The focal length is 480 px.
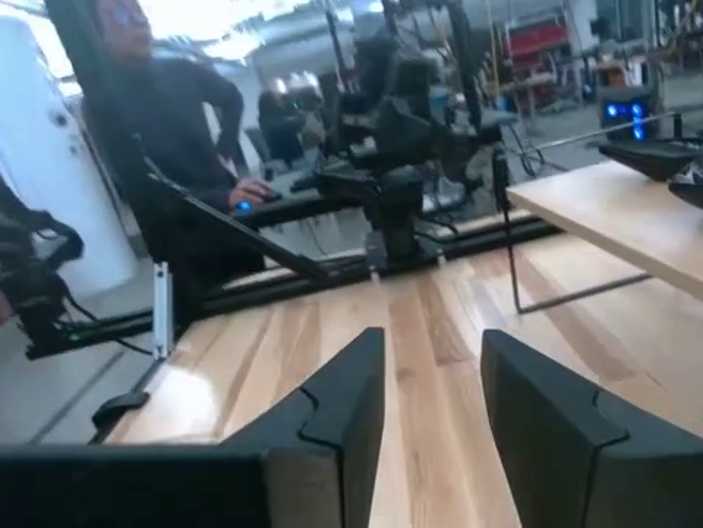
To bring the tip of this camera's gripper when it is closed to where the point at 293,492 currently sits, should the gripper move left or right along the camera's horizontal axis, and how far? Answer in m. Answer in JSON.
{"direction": "left", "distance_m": 0.024}

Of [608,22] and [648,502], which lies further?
[608,22]

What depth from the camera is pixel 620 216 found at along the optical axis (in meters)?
0.32

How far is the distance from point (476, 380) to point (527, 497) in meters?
0.35

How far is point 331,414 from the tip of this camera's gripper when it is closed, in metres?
0.05

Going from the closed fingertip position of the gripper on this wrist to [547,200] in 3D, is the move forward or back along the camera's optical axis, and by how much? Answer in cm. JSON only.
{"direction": "forward", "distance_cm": 28.3}

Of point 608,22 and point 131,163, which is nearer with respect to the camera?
point 131,163

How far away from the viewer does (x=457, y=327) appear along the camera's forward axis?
0.51 meters

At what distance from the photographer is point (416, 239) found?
722 mm

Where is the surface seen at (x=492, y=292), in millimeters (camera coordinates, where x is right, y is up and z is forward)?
(170, -34, 559)

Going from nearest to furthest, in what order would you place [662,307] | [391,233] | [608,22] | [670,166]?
1. [670,166]
2. [662,307]
3. [391,233]
4. [608,22]

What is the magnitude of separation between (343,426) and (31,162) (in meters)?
3.16

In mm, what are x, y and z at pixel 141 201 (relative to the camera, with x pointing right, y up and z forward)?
(-304, 91, 716)

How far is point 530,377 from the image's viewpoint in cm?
7.7

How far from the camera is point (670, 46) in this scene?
10.633 feet

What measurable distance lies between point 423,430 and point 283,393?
0.16 metres

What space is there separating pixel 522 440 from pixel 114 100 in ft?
2.39

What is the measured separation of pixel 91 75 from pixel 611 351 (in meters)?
0.70

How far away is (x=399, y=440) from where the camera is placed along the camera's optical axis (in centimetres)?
37.0

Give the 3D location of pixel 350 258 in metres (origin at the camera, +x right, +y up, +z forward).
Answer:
(0.001, 0.008, 0.733)

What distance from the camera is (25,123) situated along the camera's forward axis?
2.64 m

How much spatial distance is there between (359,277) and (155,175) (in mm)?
330

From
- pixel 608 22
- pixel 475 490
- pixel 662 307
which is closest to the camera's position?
pixel 475 490

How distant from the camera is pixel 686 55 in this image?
3246 millimetres

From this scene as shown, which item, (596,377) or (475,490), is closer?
(475,490)

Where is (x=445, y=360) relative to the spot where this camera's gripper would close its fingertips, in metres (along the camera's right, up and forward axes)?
(0.073, -0.074, 0.348)

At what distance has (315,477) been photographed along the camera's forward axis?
47mm
